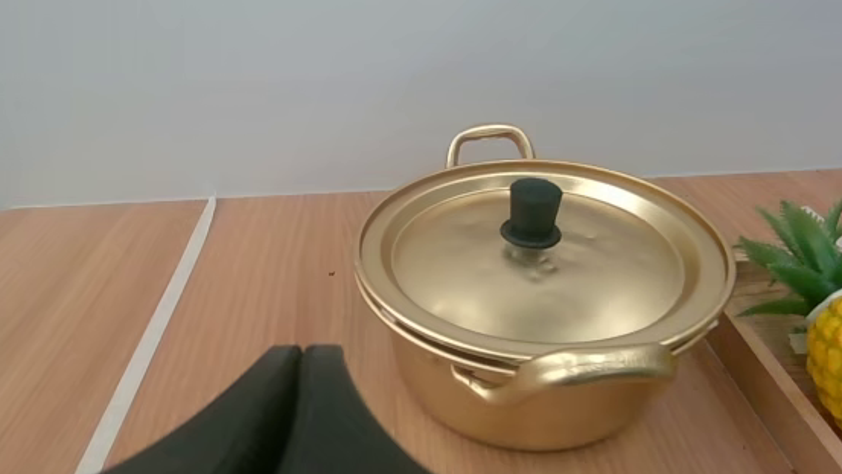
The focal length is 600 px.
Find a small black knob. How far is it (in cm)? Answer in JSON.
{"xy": [536, 197], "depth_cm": 26.6}
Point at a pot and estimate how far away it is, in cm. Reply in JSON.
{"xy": [539, 290], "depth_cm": 25.3}
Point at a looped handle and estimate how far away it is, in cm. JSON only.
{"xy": [489, 130], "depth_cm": 36.2}
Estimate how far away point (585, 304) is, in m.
0.245
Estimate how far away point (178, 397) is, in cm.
30.9
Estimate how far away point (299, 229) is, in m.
0.453
